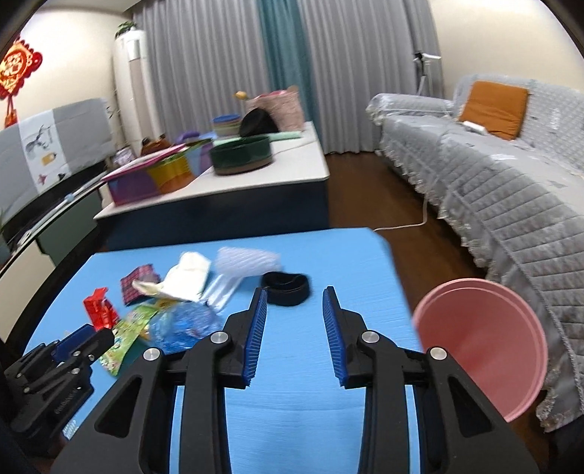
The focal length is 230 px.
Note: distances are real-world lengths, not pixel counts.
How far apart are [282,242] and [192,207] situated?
0.185 metres

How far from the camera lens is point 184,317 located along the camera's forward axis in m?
0.217

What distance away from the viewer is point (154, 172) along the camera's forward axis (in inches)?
15.85

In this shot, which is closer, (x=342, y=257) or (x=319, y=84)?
(x=342, y=257)

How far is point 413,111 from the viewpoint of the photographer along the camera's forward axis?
1334 millimetres

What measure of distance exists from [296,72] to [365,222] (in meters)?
1.553

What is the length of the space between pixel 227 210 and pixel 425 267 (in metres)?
0.680

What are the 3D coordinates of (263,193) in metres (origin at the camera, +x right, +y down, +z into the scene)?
(-0.048, -0.074, 0.382)

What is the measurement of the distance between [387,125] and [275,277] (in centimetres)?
146.4

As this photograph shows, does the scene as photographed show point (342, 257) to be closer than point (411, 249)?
Yes

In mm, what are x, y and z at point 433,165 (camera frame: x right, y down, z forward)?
(612, -311, 819)

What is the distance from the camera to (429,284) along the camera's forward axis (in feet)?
2.101

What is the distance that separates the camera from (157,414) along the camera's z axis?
40mm

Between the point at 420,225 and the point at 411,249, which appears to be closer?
the point at 411,249

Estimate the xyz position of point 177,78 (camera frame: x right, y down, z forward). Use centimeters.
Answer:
(-114.6, -159.2, 167.3)

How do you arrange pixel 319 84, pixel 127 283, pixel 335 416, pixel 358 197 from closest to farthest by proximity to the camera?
pixel 335 416 → pixel 127 283 → pixel 358 197 → pixel 319 84

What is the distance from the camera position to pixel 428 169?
87.2 centimetres

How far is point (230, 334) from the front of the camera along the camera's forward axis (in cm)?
7.7

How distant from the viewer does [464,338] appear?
0.318 m

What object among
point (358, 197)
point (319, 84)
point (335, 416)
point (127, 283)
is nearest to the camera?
point (335, 416)

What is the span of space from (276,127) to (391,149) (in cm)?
94.3

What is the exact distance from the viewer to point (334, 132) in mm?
1993

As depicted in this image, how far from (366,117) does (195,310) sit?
219.4cm
